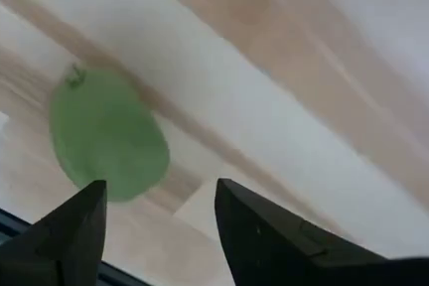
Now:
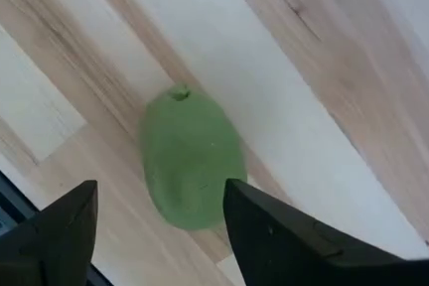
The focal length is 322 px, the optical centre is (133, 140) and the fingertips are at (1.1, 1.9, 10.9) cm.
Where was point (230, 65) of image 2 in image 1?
[127, 25]
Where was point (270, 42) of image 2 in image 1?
out of view
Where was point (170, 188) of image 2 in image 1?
[87, 168]
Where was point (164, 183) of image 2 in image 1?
[81, 165]
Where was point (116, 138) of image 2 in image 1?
[43, 125]
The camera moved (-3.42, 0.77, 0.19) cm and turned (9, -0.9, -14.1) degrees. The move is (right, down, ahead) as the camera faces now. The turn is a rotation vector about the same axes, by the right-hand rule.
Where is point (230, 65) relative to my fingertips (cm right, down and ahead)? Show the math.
Match in image 1: (127, 25)
Lens distortion: small
Corrected for the turn = (127, 25) rotated by (-9, 0.9, 14.1) degrees = (153, 81)
Parallax in x = 153 - 230 = -77 px
Pixels from centre = 153 - 133 = 20 px
Depth = (focal length · move right - pixels from centre · move ahead) / parallax = (322 · (-3.42) - 20 · 0.19) / (-77) = (-1101.24 - 3.8) / (-77) = -1105.04 / (-77) = 14.4 cm
Right of the camera = (x - centre x) · depth / focal length = (230 - 133) · 14.4 / 322 = 4.3 cm
Down from the camera = (y - centre y) · depth / focal length = (65 - 140) · 14.4 / 322 = -3.4 cm
From the fingertips = (right, down, depth) - fingertips = (4.3, -3.4, 14.4) - (1.1, 1.9, 10.9) = (3.2, -5.3, 3.5) cm
If I closed now, would that point be between the fingertips? no
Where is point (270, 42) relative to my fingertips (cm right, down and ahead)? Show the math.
Match in image 1: out of view, so can't triangulate
Depth ≈ 13.9 cm
Right of the camera = (x - centre x) · depth / focal length = (270 - 133) · 13.9 / 322 = 5.9 cm
Down from the camera = (y - centre y) · depth / focal length = (42 - 140) · 13.9 / 322 = -4.2 cm
From the fingertips = (right, down, depth) - fingertips = (5.9, -4.2, 13.9) - (1.1, 1.9, 10.9) = (4.8, -6.1, 3.0) cm
If I closed now, would that point be between the fingertips? no
